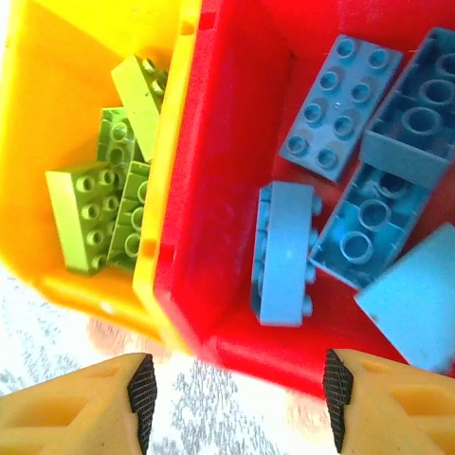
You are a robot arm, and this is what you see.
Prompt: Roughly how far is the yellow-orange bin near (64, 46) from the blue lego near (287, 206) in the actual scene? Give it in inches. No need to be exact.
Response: 6

